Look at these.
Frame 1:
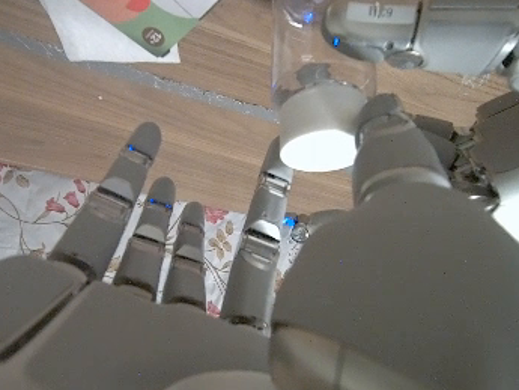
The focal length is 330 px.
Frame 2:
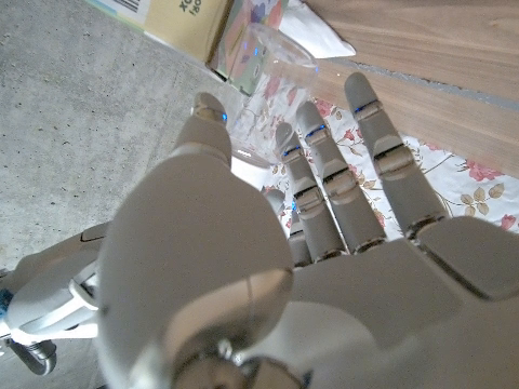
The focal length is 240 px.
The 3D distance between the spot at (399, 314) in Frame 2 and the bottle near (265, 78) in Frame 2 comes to 112 millimetres.
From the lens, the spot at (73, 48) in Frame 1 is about 291 millimetres away.
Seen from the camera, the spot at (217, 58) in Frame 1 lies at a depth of 316 millimetres.
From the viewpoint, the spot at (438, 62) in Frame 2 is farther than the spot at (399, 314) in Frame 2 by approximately 145 millimetres.
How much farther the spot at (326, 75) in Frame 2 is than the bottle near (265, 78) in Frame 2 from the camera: 275 millimetres.
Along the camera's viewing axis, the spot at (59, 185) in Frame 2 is 743 millimetres out.
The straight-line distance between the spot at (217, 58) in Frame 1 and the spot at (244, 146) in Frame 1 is 136 millimetres.
